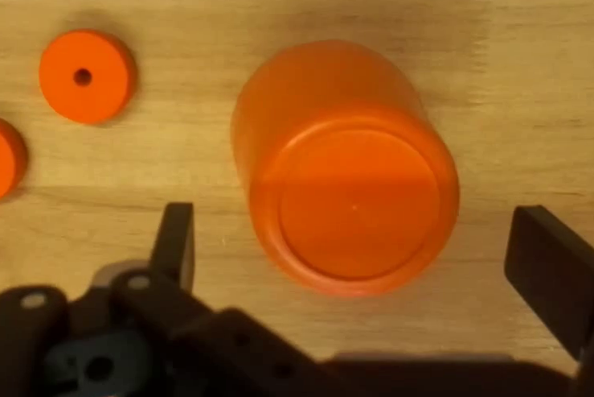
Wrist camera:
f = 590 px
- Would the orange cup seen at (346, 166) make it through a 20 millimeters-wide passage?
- no
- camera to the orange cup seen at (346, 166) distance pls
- Looks like 15.5 centimeters.
